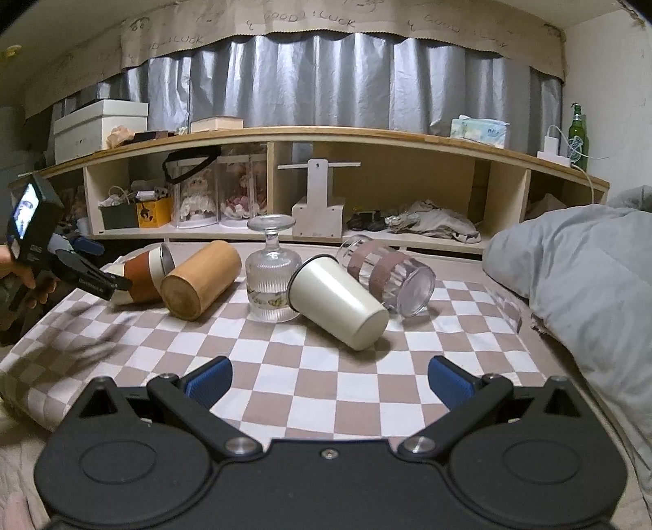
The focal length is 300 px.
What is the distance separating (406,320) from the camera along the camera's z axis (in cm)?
38.2

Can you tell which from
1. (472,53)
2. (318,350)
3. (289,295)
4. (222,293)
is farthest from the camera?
(472,53)

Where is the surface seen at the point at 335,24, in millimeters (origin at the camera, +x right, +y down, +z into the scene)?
(5, -872, 752)

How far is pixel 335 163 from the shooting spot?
70.0 cm

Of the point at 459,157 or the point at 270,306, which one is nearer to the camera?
the point at 270,306

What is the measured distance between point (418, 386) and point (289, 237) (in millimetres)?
583

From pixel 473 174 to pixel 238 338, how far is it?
933 millimetres

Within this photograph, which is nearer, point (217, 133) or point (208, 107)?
point (217, 133)

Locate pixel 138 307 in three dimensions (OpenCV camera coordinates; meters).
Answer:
(-0.290, 0.037, 0.382)

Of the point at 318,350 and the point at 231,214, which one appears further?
the point at 231,214

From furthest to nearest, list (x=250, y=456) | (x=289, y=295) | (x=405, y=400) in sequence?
(x=289, y=295)
(x=405, y=400)
(x=250, y=456)

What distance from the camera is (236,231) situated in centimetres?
79.3

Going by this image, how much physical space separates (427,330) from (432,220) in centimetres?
53.8

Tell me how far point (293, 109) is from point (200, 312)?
861 millimetres

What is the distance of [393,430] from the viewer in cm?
23.1

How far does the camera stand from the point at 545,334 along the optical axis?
1.573 feet

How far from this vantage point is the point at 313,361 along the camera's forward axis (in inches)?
12.21

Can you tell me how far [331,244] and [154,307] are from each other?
0.49 m

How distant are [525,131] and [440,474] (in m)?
1.20

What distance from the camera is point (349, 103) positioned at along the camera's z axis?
0.90 m

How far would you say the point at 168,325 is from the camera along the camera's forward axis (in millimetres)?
349

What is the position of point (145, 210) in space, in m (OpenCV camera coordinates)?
(-0.616, -0.234, 0.836)

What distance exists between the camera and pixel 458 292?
1.466 feet
